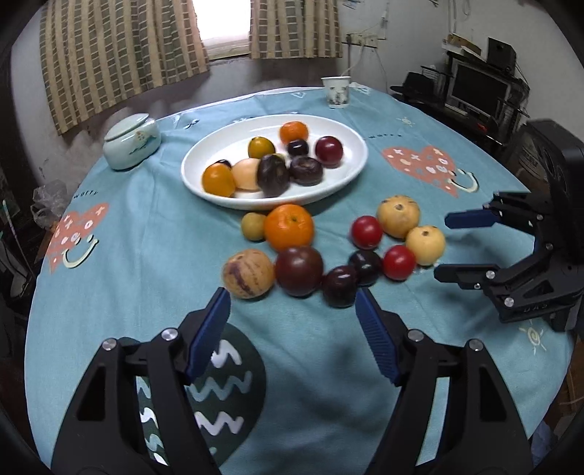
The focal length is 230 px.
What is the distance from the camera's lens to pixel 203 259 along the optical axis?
199 millimetres

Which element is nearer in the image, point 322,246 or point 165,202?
point 322,246

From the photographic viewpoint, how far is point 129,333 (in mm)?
142

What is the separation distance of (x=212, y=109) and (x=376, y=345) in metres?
0.651

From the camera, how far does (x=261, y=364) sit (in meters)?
0.135

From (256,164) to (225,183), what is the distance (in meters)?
0.045

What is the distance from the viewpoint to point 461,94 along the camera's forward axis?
0.953 meters

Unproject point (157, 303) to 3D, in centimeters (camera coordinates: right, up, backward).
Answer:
(-11.8, -6.3, -16.4)

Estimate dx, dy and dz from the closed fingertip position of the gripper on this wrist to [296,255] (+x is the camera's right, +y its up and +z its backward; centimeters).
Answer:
(0.3, 1.8, -3.0)

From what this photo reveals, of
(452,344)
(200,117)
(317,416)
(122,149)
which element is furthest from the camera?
(200,117)

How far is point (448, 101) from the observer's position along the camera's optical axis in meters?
1.100

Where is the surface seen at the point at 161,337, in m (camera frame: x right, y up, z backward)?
(-0.049, -0.040, -0.067)

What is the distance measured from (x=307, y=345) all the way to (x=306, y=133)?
0.913 feet

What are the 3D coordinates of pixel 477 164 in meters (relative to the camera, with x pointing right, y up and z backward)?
(0.363, 0.132, -0.311)

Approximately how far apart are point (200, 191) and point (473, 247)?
1.029 feet

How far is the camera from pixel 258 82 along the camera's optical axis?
3.110 ft

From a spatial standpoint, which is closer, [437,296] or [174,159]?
[437,296]

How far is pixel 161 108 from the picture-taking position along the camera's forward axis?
0.851m

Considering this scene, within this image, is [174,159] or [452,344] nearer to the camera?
[452,344]

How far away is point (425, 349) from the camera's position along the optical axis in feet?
0.205

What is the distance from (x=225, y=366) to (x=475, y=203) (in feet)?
1.191

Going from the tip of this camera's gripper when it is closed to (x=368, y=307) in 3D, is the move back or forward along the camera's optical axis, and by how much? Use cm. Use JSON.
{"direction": "back", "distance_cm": 3.5}

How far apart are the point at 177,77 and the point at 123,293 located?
0.969 metres

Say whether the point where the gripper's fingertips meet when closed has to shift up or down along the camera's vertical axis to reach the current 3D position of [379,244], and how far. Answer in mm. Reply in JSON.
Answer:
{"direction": "up", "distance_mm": 23}

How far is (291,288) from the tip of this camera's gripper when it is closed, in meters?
0.029

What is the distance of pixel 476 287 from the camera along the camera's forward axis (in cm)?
11.6

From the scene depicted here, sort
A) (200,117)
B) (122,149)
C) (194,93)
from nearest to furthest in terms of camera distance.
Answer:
(122,149) < (200,117) < (194,93)
